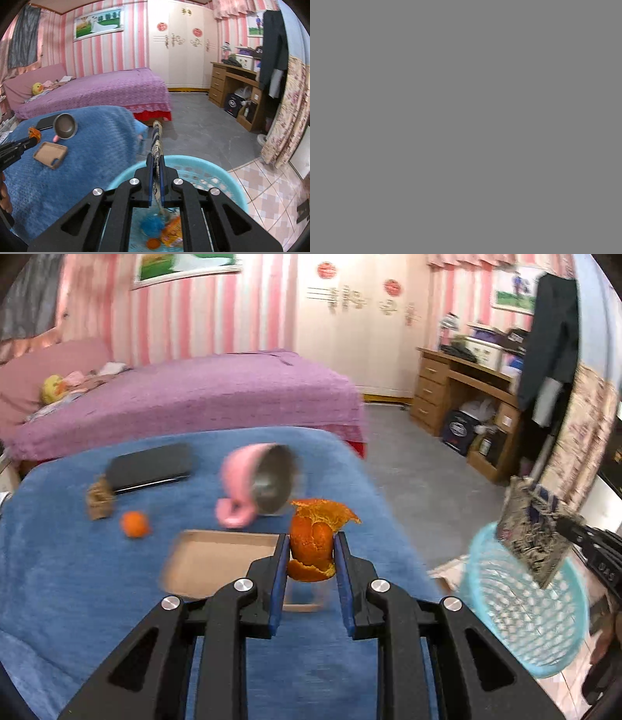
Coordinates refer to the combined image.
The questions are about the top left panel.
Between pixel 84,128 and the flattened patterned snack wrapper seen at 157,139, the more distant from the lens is pixel 84,128.
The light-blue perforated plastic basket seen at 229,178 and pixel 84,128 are 16.1 inches apart.
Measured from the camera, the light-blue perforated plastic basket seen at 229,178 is 7.3 inches away.
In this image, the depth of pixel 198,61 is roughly 83.8 inches.
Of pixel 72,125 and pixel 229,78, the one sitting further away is pixel 229,78.
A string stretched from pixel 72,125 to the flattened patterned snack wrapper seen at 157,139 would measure 12.9 inches.
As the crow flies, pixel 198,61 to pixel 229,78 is 37.6 inches.
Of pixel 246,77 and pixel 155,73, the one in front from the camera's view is pixel 246,77.
